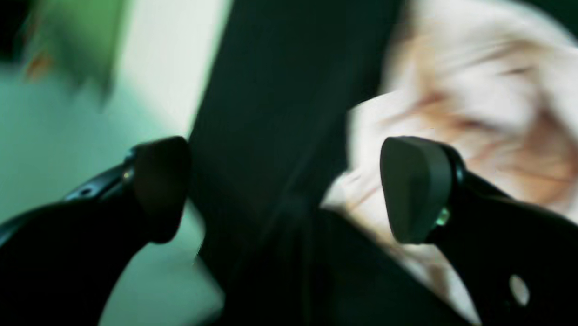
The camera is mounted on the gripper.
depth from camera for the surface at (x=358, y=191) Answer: 25 centimetres.
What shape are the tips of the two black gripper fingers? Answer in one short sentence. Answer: The tips are rounded.
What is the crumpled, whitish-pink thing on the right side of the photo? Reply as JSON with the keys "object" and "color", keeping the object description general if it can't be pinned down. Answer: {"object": "crumpled cloth-like material", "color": "whitish pink"}
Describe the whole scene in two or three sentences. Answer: Two black gripper fingers reach in from the lower left and lower right of a very blurry close-up. Behind them are a dark area through the middle, a crumpled pale pinkish material on the right and a pale greenish surface on the left.
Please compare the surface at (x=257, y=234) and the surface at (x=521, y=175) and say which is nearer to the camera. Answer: The surface at (x=521, y=175).
